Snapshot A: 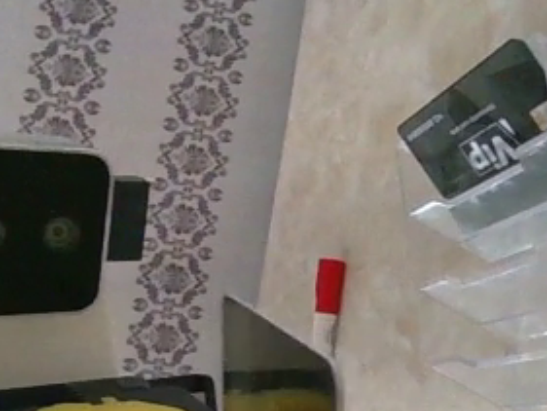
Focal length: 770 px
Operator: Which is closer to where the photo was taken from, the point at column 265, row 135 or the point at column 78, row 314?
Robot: The point at column 78, row 314
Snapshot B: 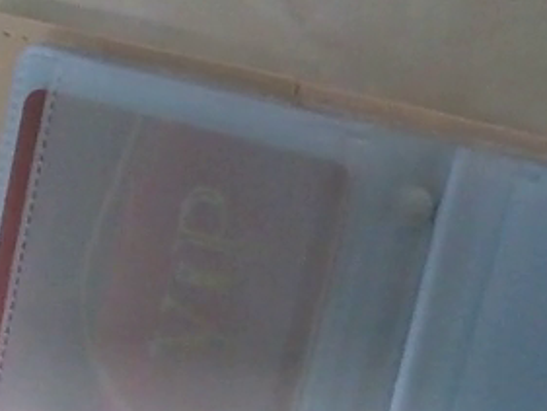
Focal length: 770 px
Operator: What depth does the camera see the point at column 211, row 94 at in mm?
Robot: 125 millimetres
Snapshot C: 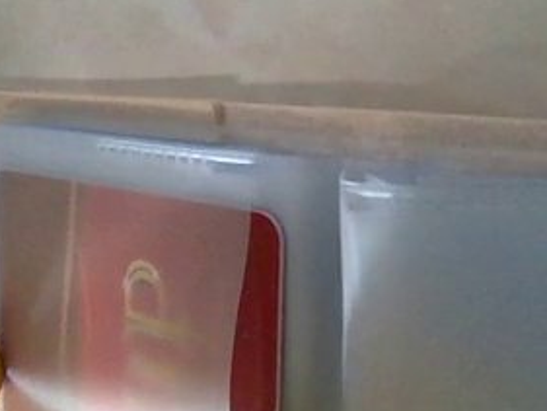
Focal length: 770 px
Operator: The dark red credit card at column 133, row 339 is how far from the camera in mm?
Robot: 102 millimetres
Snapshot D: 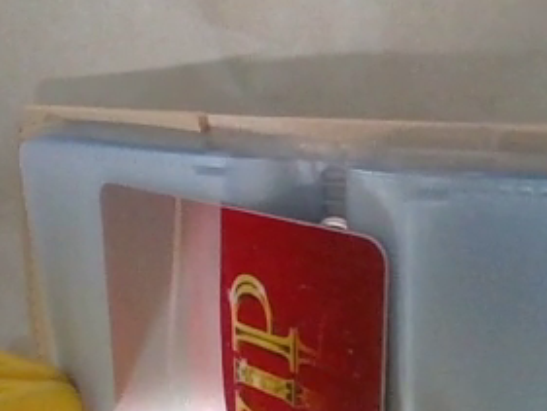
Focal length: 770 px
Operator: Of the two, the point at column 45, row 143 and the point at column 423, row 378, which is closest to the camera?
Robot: The point at column 423, row 378
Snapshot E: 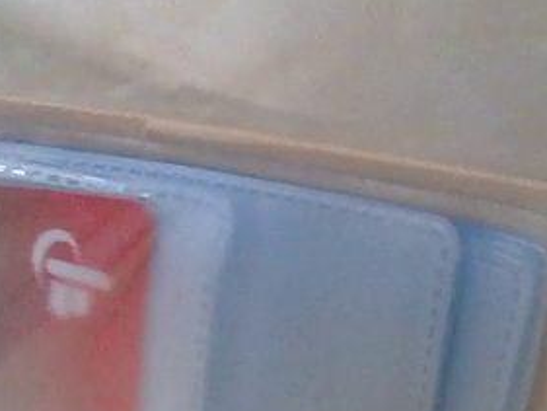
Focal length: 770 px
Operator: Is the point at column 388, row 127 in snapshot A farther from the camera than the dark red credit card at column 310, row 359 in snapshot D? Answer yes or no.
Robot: Yes
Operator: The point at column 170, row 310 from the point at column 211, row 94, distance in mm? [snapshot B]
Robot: 36 millimetres
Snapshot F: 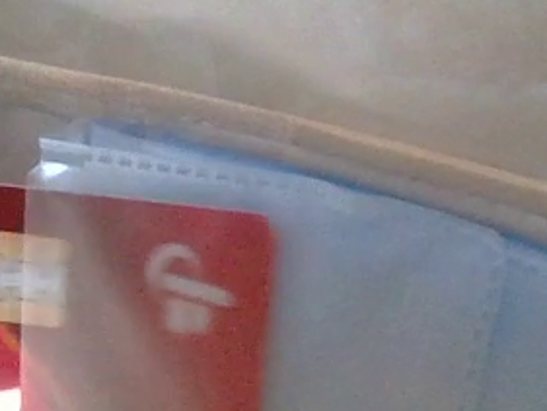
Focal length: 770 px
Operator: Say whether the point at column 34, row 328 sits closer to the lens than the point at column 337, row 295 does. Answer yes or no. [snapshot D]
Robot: No
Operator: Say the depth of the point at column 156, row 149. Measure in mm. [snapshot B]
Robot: 126 millimetres
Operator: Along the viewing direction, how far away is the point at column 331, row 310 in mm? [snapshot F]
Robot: 87 millimetres
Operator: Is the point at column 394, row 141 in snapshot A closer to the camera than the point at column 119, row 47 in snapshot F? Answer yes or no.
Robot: No
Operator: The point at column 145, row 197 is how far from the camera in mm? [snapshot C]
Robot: 99 millimetres
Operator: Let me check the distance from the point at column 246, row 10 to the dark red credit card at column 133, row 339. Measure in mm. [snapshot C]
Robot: 45 millimetres
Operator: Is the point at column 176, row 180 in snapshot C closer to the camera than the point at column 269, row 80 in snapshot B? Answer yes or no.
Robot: Yes
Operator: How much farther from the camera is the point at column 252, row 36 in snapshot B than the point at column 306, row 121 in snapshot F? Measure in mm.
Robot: 44 millimetres
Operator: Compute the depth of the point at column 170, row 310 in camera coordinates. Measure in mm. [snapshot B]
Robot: 126 millimetres
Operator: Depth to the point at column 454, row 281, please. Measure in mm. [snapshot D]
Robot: 89 millimetres
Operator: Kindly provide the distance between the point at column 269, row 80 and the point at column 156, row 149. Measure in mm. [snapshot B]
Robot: 22 millimetres
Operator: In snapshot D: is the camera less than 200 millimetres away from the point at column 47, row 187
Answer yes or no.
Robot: Yes
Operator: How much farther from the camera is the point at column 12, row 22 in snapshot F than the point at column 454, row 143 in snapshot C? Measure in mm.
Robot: 30 millimetres
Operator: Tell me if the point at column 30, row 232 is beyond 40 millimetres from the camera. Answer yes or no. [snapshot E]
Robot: Yes
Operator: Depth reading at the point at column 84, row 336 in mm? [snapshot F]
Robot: 92 millimetres
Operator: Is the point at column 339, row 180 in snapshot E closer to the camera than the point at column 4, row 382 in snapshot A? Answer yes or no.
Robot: Yes
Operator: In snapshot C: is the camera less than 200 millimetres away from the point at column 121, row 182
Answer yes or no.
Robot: Yes
